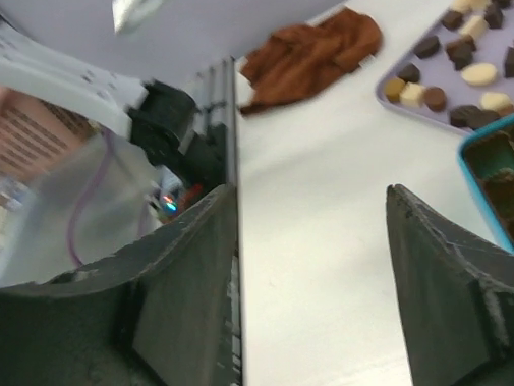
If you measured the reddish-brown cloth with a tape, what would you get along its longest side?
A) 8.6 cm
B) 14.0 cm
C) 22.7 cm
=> C
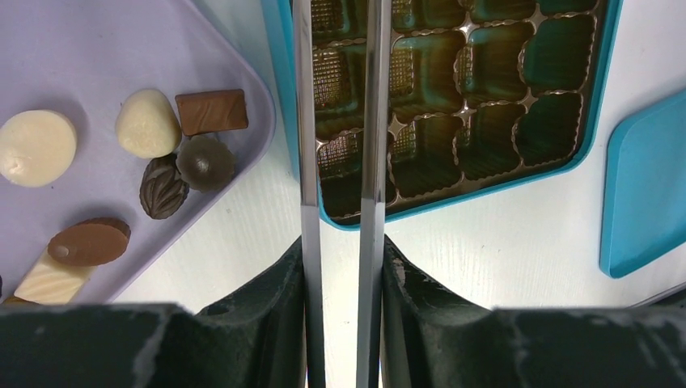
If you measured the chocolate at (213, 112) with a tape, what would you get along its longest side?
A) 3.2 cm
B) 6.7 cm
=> A
